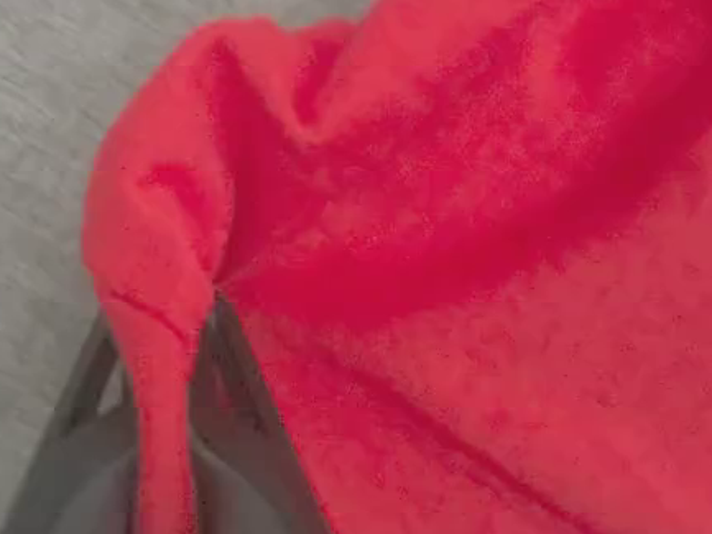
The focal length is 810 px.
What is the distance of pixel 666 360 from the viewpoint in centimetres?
13.2

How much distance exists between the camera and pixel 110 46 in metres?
0.12

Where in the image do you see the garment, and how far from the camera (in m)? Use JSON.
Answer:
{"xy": [658, 301], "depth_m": 0.133}

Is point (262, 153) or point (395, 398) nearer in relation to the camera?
point (262, 153)

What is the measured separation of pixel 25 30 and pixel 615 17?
0.288ft

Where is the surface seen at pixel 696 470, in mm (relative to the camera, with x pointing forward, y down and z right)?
(131, 28, 46)

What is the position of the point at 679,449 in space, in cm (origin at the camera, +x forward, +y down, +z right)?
(13.1, 2.5, 4.4)

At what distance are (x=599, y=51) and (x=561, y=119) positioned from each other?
0.01 metres

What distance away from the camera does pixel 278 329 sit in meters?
0.12

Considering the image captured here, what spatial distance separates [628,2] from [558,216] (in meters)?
0.03

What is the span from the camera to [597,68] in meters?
0.13

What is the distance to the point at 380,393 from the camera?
0.399ft

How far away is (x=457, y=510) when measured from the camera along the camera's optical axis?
4.87 inches

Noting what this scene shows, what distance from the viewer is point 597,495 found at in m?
0.12

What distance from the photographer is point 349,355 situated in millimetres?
119
